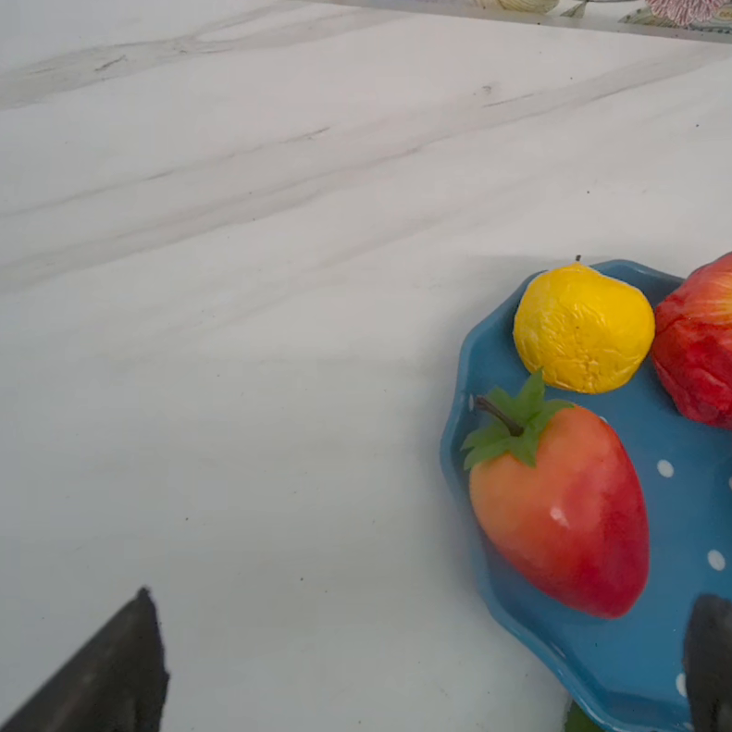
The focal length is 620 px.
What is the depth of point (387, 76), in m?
0.409
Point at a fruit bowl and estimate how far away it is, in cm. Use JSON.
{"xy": [616, 659], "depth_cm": 22.7}
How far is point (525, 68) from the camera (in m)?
0.436
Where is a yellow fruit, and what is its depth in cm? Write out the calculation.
Location: (586, 324)
Edges: (519, 304), (644, 358)
Span in the image = √((644 - 519)² + (358 - 304)²) = 136 px
True span ≈ 5.4 cm
Distance from the camera = focal length × true span / span in the image = 620 × 5.4 / 136 = 24.6 cm
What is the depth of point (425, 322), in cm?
30.6
